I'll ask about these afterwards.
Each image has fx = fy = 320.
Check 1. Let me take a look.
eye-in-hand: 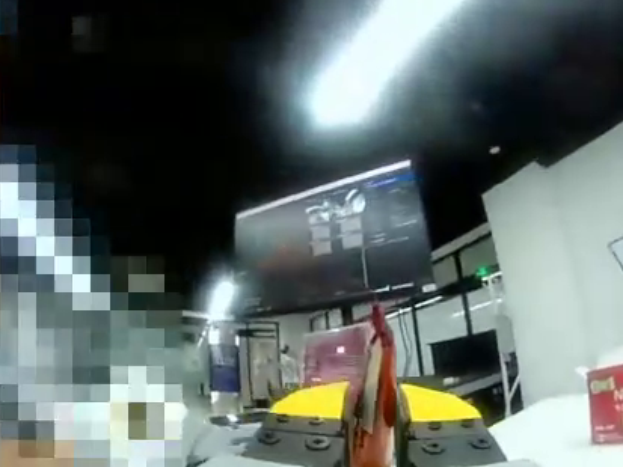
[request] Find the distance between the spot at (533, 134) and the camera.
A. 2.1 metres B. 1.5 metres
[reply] A. 2.1 metres
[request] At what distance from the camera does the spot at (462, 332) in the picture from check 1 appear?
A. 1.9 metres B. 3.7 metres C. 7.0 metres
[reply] B. 3.7 metres
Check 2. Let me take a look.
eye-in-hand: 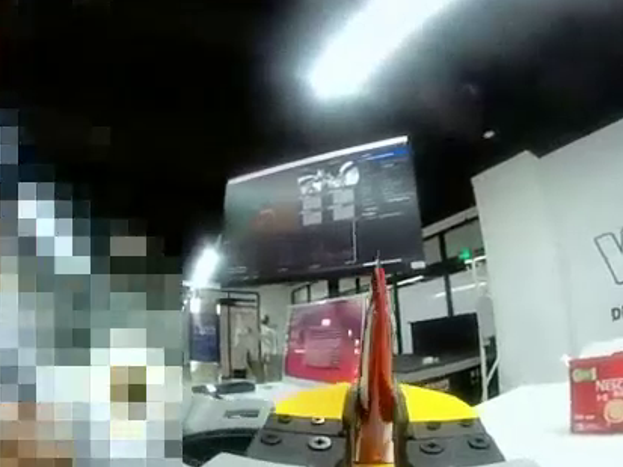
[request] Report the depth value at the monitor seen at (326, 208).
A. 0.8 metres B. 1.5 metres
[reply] A. 0.8 metres
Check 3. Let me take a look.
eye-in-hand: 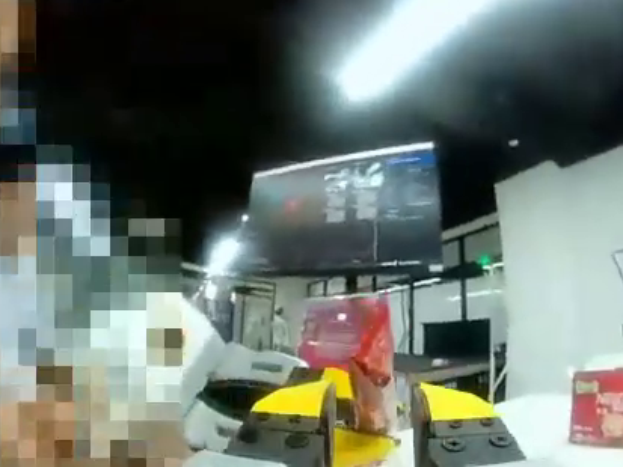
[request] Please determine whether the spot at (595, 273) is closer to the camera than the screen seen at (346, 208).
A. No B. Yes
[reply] A. No
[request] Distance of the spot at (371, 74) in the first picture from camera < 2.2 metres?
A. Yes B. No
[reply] A. Yes
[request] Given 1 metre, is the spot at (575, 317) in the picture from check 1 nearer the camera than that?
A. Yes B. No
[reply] B. No
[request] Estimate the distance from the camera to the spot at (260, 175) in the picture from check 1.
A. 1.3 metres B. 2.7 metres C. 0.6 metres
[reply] B. 2.7 metres
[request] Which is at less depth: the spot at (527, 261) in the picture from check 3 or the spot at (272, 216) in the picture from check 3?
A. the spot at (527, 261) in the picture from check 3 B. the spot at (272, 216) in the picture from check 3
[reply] B. the spot at (272, 216) in the picture from check 3
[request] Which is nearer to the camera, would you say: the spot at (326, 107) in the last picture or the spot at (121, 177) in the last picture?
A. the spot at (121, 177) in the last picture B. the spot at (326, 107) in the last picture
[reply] B. the spot at (326, 107) in the last picture
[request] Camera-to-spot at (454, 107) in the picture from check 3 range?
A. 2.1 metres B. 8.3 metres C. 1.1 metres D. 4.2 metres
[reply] A. 2.1 metres
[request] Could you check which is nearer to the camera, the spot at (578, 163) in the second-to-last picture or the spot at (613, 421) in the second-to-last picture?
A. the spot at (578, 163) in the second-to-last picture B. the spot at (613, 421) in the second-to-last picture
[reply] B. the spot at (613, 421) in the second-to-last picture
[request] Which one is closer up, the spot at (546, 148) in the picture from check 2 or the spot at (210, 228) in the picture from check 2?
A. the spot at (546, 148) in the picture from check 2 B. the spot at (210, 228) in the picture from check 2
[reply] A. the spot at (546, 148) in the picture from check 2
